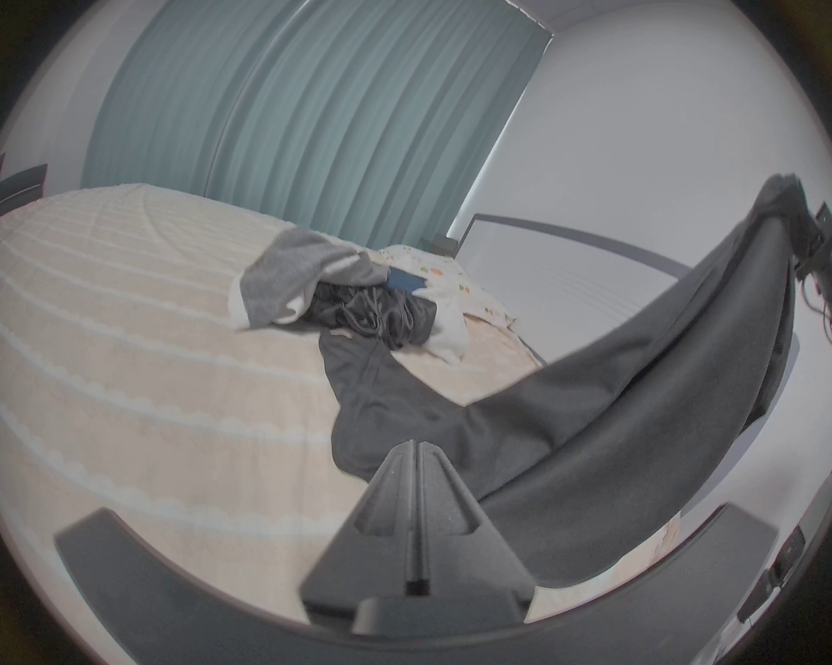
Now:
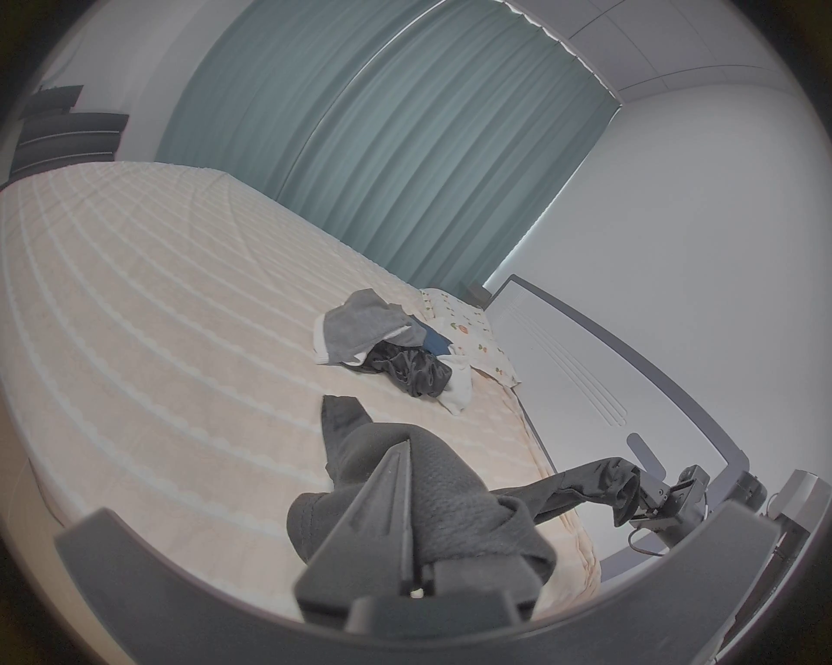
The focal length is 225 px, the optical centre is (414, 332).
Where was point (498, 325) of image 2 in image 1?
[474, 268]
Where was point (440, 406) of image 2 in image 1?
[431, 357]
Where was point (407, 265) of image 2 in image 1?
[361, 230]
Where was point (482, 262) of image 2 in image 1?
[440, 211]
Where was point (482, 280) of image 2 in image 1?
[444, 230]
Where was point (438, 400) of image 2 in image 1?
[427, 349]
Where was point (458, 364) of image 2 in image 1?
[441, 298]
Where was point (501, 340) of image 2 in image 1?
[481, 281]
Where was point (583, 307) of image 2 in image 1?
[564, 220]
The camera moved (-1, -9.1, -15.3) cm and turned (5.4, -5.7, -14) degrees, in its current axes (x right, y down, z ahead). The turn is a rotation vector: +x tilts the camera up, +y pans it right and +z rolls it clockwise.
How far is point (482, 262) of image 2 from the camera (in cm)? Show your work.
Match in image 1: (440, 211)
Lens distortion: too large to triangulate
Depth ≈ 170.1 cm
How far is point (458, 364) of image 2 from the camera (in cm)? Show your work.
Match in image 1: (441, 298)
Lens distortion: small
With the camera's turn undone = (441, 298) rotated by (-5.4, 5.7, 14) degrees = (469, 329)
Disparity in y = 329 - 364 = -35 px
Pixels from centre = 329 - 332 = -3 px
Depth = (focal length * move down - pixels from centre * move ahead) / disparity = (225 * (-9.1) - (-3) * (-15.3)) / (-35) = (-2047.5 - 45.9) / (-35) = -2093.4 / (-35) = 59.8 cm
